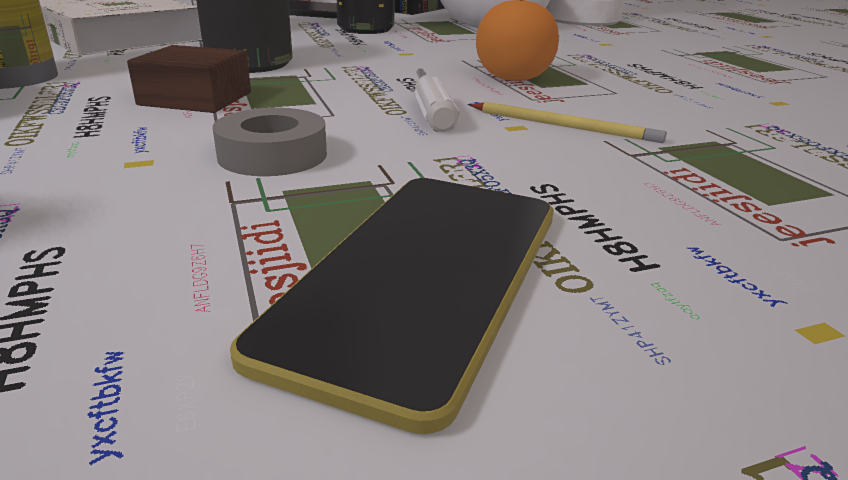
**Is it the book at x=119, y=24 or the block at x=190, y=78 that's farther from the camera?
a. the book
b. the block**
a. the book

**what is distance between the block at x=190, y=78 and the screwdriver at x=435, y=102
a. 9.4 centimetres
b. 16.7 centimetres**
b. 16.7 centimetres

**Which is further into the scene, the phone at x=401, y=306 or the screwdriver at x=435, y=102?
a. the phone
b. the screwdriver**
b. the screwdriver

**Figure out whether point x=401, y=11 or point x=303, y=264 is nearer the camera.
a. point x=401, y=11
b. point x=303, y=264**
b. point x=303, y=264

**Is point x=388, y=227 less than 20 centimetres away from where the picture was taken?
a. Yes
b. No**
b. No

